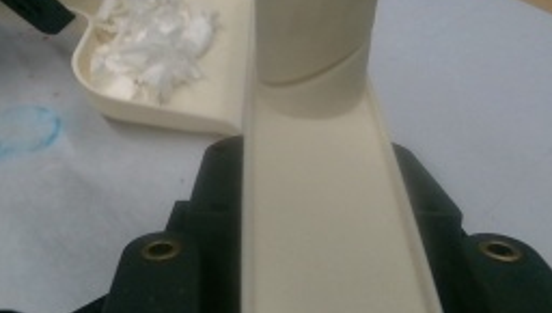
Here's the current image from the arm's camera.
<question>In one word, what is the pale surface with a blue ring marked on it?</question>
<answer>Table</answer>
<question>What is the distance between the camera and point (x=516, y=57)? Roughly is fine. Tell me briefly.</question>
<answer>Point (x=516, y=57) lies at roughly 347mm from the camera.</answer>
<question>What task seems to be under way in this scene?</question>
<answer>White scraps seem to be getting gathered up or cleared away.</answer>
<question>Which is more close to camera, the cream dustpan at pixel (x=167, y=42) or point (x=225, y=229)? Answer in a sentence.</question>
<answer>In the comparison between the cream dustpan at pixel (x=167, y=42) and point (x=225, y=229), the closer to the camera is point (x=225, y=229).</answer>
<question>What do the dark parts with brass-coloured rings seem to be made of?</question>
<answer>They seem to be made of black plastic.</answer>
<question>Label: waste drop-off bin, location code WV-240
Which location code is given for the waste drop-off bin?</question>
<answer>Location code WV-240</answer>
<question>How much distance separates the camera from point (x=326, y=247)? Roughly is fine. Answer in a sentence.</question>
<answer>From where the picture was taken, point (x=326, y=247) is about 76mm away.</answer>
